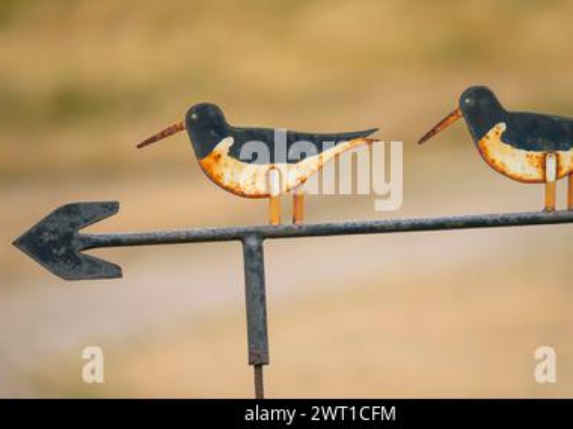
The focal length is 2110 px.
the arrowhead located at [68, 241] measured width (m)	0.07
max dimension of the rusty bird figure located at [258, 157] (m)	0.23
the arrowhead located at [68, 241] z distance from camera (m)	2.13
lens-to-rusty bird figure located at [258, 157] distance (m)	2.09
